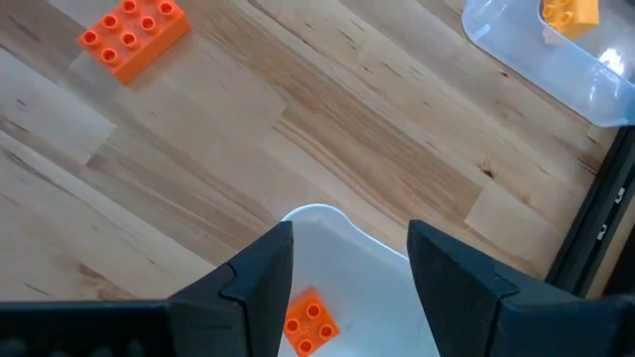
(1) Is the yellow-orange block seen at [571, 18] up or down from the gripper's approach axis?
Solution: up
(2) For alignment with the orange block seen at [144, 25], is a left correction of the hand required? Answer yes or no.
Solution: yes
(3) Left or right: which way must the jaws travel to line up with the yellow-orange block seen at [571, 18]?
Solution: right
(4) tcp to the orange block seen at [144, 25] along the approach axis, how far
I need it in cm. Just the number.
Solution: 13.8
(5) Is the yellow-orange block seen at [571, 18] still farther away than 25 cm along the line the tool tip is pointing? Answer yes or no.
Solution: no
